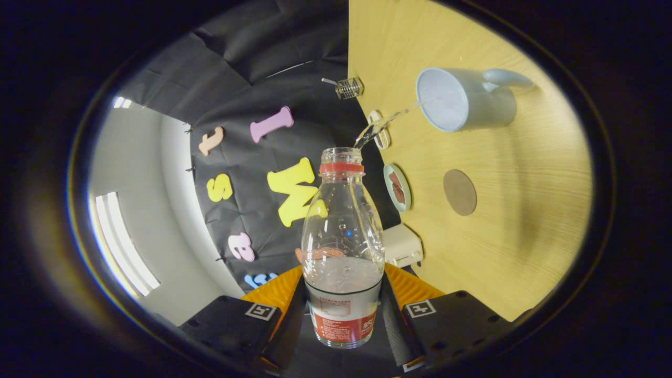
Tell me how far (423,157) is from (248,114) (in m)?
1.062

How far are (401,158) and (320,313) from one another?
56.1 cm

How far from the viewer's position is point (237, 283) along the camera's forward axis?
1.074m

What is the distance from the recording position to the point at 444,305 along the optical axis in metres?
0.058

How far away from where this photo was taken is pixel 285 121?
856 millimetres

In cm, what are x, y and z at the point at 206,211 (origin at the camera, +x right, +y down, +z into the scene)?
(-104.3, 13.8, 102.7)

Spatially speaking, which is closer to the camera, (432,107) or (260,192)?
(432,107)

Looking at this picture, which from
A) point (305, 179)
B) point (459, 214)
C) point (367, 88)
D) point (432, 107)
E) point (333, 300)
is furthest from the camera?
point (305, 179)

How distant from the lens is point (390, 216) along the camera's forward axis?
2.714ft

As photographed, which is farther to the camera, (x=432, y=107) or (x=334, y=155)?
(x=432, y=107)

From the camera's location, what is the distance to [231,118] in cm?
88.4

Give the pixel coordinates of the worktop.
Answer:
(525,210)

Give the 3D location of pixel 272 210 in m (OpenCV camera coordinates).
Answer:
(-0.396, 0.100, 0.943)

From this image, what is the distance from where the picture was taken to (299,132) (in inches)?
33.69

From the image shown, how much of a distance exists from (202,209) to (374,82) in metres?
1.448

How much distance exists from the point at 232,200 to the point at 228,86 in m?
0.916

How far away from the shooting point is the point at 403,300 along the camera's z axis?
79 mm

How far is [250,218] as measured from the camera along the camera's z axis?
97.2 cm
